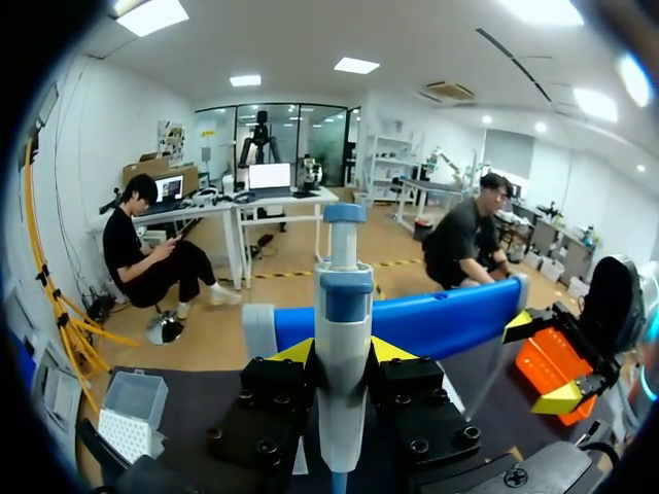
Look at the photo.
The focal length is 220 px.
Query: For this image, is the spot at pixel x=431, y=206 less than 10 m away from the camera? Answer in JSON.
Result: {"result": true}
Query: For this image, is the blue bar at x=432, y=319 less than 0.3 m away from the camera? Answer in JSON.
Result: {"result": true}
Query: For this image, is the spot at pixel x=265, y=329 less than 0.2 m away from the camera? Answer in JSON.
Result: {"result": true}
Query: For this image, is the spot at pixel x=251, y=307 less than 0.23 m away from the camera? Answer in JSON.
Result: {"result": true}
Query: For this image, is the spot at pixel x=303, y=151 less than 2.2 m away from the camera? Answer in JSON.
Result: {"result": false}
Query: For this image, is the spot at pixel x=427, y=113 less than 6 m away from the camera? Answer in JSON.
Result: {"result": true}
